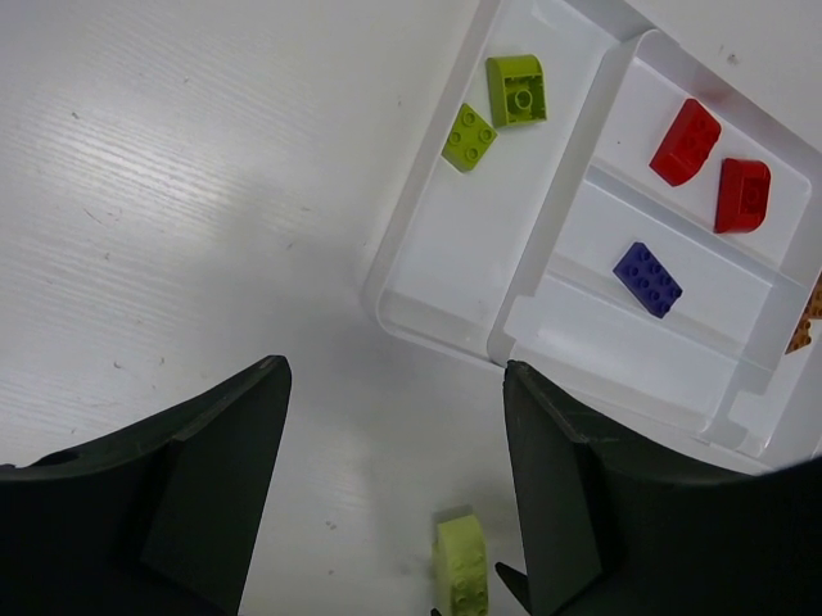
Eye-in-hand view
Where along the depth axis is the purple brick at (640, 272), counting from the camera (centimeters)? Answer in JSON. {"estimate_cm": 40.8}
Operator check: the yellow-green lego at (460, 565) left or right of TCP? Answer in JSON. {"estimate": "right"}
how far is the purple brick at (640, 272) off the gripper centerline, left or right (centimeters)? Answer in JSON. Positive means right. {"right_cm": 19.0}
